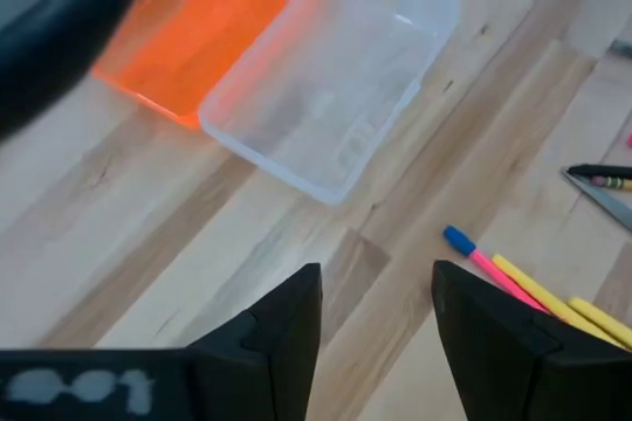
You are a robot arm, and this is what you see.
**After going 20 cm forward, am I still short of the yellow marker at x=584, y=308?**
No

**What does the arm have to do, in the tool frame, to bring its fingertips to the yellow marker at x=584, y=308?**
15.2 cm right; 9.3 cm down; 12.3 cm forward

